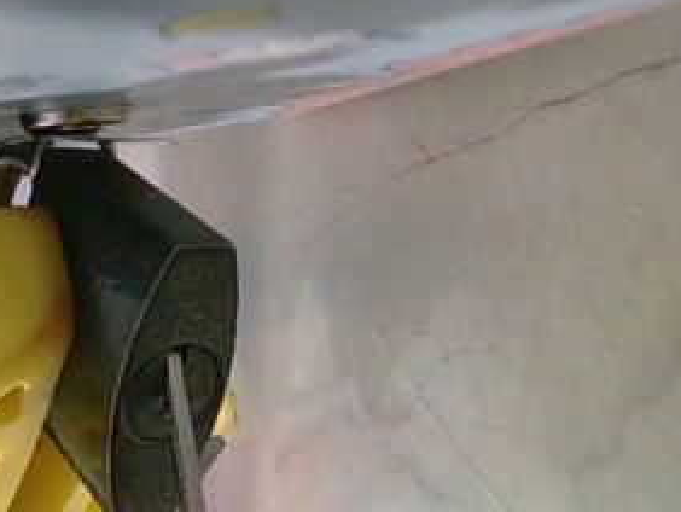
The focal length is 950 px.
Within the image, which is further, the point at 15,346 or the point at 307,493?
the point at 307,493

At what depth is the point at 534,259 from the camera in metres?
0.117

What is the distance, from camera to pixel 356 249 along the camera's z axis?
0.172 meters

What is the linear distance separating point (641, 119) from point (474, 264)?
40 mm

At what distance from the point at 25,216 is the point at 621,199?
0.061 metres

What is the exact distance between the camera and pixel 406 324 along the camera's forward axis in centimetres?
15.6

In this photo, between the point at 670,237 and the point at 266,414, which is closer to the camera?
the point at 670,237

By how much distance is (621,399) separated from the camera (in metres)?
0.105

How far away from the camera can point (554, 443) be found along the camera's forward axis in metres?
0.119

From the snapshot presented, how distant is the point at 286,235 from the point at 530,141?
0.104 metres

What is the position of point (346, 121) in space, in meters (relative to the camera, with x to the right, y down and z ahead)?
(0.001, -0.023, 0.167)

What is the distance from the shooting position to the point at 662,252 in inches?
3.74

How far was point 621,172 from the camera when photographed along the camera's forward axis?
9.9 centimetres

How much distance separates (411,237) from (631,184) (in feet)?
0.179

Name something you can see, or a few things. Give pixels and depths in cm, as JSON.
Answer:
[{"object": "padlock", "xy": [146, 327], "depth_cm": 9.2}]

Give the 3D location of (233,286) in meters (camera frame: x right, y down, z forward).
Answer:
(-0.011, 0.003, 0.099)

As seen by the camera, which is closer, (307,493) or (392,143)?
(392,143)

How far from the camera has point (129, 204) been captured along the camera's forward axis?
9.6 cm
